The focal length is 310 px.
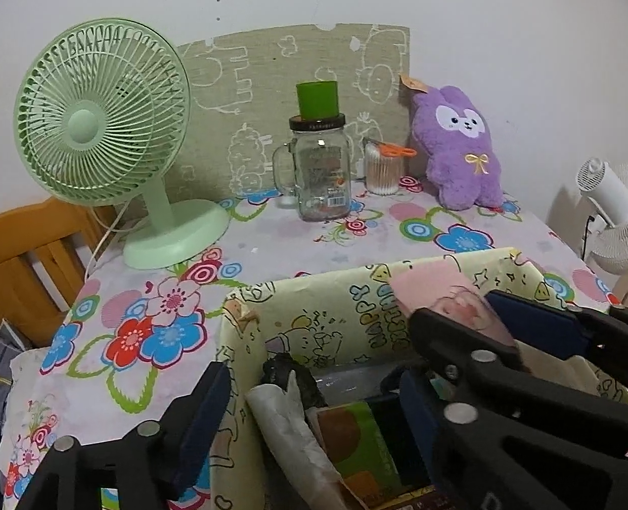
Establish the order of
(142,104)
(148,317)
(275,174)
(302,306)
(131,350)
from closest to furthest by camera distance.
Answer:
(302,306)
(142,104)
(131,350)
(148,317)
(275,174)

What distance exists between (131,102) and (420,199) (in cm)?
41.4

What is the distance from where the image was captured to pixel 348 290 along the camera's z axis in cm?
17.6

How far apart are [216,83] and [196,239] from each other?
25.6cm

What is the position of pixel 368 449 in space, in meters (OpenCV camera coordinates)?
(0.025, 0.086, 0.117)

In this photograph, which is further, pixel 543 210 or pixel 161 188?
pixel 543 210

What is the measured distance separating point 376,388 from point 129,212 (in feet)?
1.730

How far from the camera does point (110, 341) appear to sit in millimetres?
273

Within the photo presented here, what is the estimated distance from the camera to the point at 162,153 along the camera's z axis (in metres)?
0.295

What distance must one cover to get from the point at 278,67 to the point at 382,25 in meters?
0.187

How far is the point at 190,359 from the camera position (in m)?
0.252

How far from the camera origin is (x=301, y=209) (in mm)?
424

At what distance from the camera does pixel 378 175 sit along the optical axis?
473 mm

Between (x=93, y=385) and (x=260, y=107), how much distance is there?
0.451m

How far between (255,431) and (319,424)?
31mm

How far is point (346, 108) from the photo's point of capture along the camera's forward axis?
48.1cm

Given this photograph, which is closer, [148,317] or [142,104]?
[142,104]

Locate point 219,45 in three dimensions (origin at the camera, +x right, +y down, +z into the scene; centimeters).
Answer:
(-14.4, -33.3, 39.1)

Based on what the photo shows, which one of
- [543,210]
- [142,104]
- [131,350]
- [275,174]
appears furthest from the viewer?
[543,210]

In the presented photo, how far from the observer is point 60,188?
0.262m

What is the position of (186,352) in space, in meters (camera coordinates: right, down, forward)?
(-0.118, 0.087, 0.260)

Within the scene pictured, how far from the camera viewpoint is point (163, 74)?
23.9 cm

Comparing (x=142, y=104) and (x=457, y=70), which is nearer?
(x=142, y=104)
